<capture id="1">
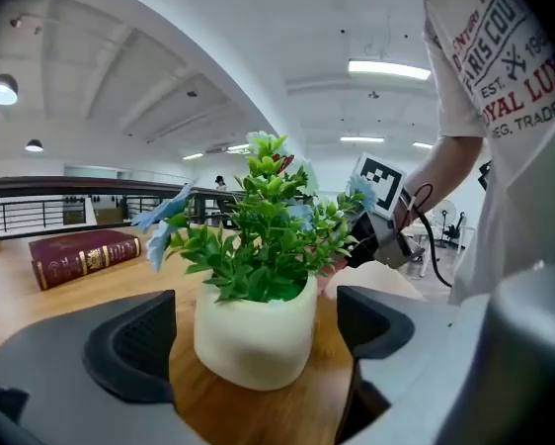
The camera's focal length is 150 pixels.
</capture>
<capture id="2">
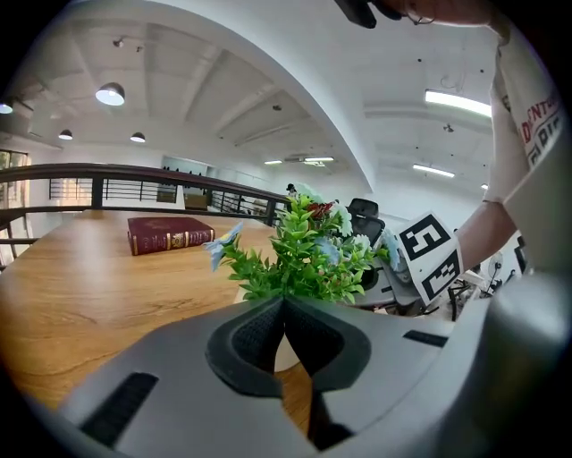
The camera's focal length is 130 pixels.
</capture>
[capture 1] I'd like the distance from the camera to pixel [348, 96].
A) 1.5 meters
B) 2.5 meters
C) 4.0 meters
B
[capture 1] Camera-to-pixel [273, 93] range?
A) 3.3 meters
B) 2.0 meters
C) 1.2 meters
B
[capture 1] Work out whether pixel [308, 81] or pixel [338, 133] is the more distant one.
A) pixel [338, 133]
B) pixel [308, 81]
A
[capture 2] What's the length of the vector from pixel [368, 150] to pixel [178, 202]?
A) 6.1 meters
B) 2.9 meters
A
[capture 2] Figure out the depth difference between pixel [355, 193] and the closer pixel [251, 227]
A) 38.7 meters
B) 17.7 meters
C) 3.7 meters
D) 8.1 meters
C
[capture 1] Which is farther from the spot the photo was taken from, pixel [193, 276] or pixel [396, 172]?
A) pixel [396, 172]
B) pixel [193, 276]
B
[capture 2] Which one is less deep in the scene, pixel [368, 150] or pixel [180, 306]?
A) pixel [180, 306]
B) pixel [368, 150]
A
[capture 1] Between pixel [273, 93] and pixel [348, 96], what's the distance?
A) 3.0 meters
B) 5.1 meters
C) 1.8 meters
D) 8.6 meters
C
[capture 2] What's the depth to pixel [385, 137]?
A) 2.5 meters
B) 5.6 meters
A
